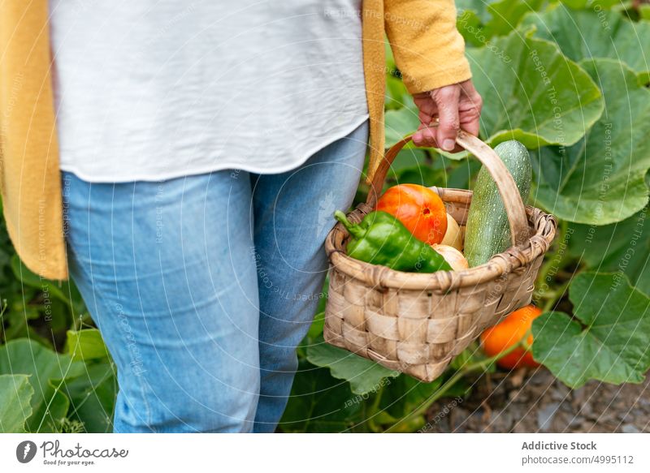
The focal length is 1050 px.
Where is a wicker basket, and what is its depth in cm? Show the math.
Position in the image: (440, 296)
Edges: (335, 345), (540, 211)
Size in pixels = sqrt((540 - 335)^2 + (345 - 211)^2) = 245 px
Real size: about 27.7 cm
Depth = focal length * real size / size in pixels = 1050 * 27.7 / 245 = 118.7 cm
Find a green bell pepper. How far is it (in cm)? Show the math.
Position in the image: (390, 244)
Edges: (334, 216), (450, 270)
Size in pixels = sqrt((450 - 334)^2 + (270 - 216)^2) = 128 px
Real size: about 14.7 cm
Depth = focal length * real size / size in pixels = 1050 * 14.7 / 128 = 120.6 cm
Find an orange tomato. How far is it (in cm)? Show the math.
Position in the image: (417, 211)
Edges: (387, 190), (445, 231)
Size in pixels = sqrt((445 - 387)^2 + (231 - 190)^2) = 71 px
Real size: about 8.6 cm
Depth = focal length * real size / size in pixels = 1050 * 8.6 / 71 = 127.2 cm
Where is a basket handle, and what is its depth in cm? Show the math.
Position in the image: (491, 167)
Edges: (385, 156), (520, 196)
Size in pixels = sqrt((520 - 385)^2 + (196 - 156)^2) = 141 px
Real size: about 16.2 cm
Depth = focal length * real size / size in pixels = 1050 * 16.2 / 141 = 120.6 cm
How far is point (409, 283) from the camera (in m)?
1.125
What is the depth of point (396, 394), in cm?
171.7
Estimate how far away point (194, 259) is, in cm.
109.3
